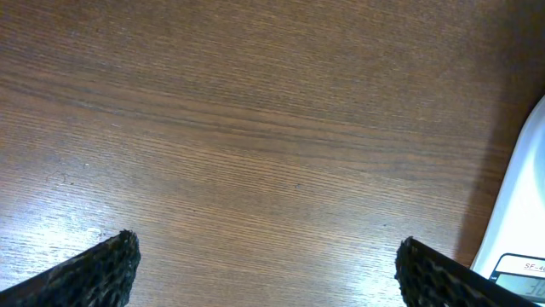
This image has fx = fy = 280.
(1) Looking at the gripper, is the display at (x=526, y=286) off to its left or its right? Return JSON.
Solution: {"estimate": "right"}
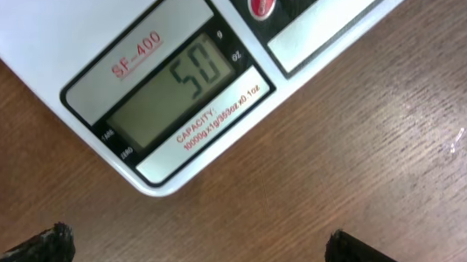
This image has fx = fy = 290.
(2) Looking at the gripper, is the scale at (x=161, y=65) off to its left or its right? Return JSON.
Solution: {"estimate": "left"}
